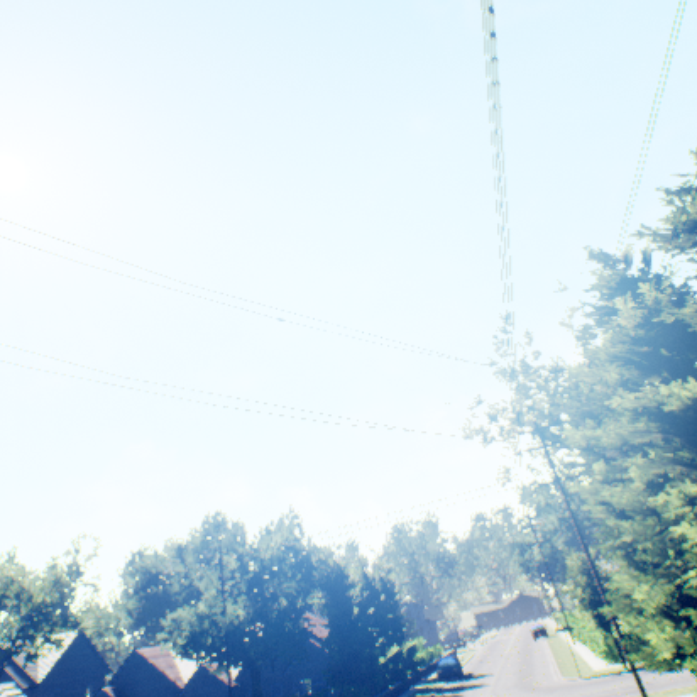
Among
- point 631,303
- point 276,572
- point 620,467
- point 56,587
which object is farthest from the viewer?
point 56,587

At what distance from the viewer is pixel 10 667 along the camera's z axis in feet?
182

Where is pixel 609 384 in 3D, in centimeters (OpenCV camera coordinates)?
(894, 111, 1885)

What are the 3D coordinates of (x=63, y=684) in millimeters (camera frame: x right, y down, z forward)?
(-29072, 33686, 58007)

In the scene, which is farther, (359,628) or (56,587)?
(56,587)

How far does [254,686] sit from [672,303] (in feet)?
138

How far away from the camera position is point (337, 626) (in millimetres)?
42261

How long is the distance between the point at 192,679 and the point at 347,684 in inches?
703

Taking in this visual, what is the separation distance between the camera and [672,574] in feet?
54.4

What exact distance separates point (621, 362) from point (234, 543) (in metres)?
38.3

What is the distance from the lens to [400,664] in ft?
164

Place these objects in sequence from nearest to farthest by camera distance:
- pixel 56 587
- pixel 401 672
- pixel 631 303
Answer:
1. pixel 631 303
2. pixel 401 672
3. pixel 56 587

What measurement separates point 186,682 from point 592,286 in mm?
50691

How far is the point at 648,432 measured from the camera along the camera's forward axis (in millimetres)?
13012

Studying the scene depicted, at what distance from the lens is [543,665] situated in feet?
143

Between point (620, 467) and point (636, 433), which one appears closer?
point (636, 433)

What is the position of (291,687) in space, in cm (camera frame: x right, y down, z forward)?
(-488, 2846, 4881)

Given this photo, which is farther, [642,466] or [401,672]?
[401,672]

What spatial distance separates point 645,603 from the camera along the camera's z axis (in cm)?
1596

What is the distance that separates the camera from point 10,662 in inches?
2239

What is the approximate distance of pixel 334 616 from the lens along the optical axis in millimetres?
42484

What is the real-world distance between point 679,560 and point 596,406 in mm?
4811

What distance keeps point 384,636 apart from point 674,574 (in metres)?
37.7
